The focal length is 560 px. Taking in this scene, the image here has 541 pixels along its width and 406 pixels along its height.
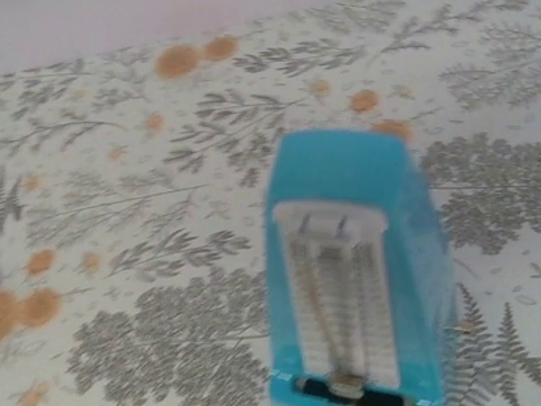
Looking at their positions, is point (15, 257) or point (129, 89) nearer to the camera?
point (15, 257)

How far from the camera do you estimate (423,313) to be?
0.201 m

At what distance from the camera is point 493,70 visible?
42.2 cm

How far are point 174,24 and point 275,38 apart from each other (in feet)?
0.309

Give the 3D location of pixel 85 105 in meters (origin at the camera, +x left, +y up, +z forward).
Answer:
(0.166, 0.087, 0.500)

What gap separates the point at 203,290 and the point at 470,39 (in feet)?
0.888

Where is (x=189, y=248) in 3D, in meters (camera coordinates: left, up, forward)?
(0.058, -0.032, 0.398)

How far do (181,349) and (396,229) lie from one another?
9.21 inches

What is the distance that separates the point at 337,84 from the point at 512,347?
230 mm

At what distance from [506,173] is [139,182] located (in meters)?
0.261

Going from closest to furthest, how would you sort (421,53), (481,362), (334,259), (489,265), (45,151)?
(334,259)
(481,362)
(489,265)
(421,53)
(45,151)

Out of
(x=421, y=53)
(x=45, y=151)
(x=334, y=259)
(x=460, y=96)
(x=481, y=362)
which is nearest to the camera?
(x=334, y=259)

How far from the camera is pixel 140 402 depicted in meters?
0.345

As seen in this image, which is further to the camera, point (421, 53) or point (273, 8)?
point (273, 8)

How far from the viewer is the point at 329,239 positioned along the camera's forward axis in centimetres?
16.7

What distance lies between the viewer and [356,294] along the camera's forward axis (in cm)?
18.9

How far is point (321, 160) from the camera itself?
0.552 feet

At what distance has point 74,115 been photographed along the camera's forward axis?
0.496 m

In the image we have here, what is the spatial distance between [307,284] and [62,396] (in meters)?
0.248

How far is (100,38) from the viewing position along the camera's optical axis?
519 millimetres

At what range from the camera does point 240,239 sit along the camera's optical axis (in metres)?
0.392

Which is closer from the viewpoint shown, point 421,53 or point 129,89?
point 421,53

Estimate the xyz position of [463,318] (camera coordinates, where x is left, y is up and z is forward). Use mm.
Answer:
(-111, -68, 333)
